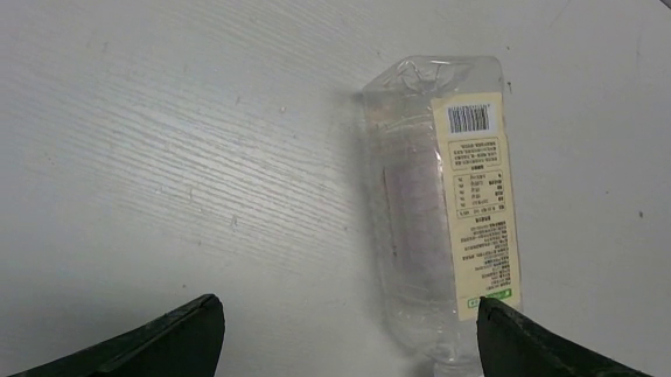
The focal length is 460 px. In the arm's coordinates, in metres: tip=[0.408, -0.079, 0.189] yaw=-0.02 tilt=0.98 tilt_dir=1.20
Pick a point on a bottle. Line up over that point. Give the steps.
Bottle: pixel (439, 168)
Going straight down, the gripper lands at: (241, 282)
Gap right in the image ≈ 0.100 m
Gap up in the image ≈ 0.070 m
Image right, in the arm's axes = (cos(yaw), sin(yaw)) = (cos(-0.02), sin(-0.02)) = (1.000, -0.020)
Image up, in the arm's axes = (-sin(yaw), cos(yaw)) = (0.020, 1.000)
Move = gap right * image right + gap up * image up = 0.100 * (1.000, -0.020) + 0.070 * (0.020, 1.000) = (0.101, 0.068) m
Target = tip + move = (0.408, -0.079) + (0.101, 0.068) = (0.509, -0.011) m
Distance to move = sqrt(0.101^2 + 0.068^2) = 0.122 m
Lined up before the move (within 0.02 m)? 0.122 >= 0.02, so no
